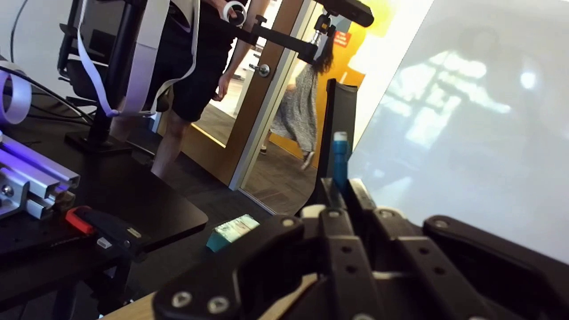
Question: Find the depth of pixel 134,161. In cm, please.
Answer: 58.0 centimeters.

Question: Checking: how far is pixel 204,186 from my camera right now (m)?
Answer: 2.272 meters.

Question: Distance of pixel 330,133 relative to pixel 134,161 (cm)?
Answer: 65.6 centimeters.

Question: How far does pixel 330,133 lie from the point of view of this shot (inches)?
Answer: 42.4 inches.

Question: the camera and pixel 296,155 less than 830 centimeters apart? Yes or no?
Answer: Yes.

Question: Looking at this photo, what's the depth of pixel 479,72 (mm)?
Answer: 584 millimeters.

